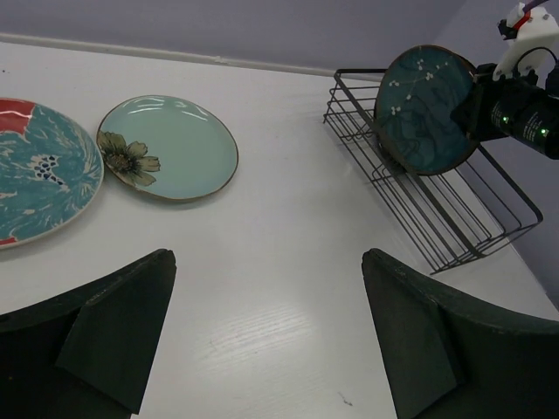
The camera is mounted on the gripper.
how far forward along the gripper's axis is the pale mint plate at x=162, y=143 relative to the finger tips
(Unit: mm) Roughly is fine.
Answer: 319 mm
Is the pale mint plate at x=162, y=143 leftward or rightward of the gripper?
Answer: left
